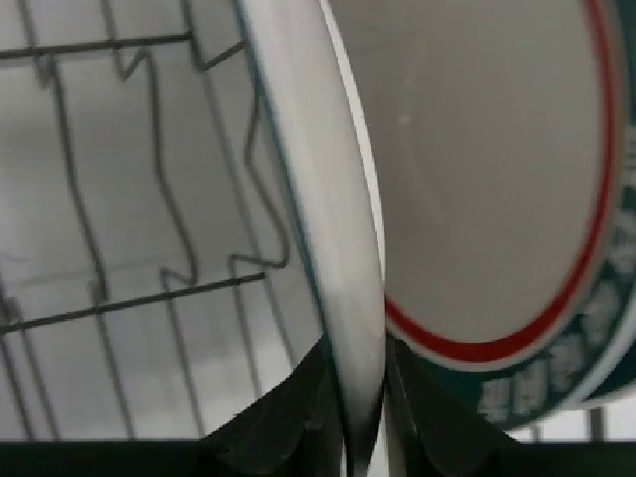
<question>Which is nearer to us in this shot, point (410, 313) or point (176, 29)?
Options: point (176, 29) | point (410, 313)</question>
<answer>point (410, 313)</answer>
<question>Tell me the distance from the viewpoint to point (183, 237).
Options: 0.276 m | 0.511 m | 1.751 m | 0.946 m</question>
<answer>0.276 m</answer>
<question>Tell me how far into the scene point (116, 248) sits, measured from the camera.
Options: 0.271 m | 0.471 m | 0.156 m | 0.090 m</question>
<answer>0.271 m</answer>
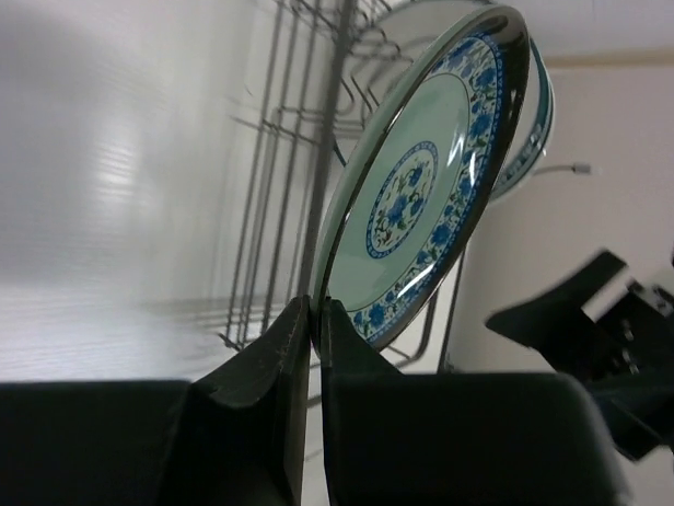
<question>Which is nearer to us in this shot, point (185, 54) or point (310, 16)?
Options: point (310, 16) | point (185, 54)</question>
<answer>point (185, 54)</answer>
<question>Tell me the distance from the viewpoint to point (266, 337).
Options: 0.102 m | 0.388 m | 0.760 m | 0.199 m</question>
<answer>0.102 m</answer>
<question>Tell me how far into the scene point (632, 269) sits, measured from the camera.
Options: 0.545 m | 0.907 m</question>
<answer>0.907 m</answer>
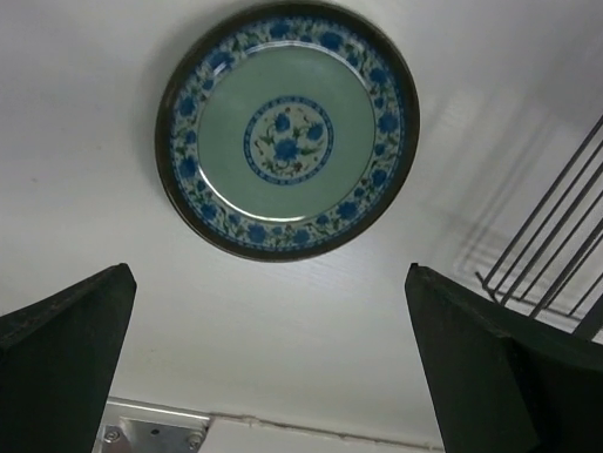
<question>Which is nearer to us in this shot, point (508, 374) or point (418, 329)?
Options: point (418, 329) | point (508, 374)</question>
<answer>point (508, 374)</answer>
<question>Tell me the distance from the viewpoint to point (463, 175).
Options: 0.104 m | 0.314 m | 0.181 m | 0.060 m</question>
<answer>0.314 m</answer>
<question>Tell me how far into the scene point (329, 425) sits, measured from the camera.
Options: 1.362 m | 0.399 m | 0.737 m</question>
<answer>0.399 m</answer>
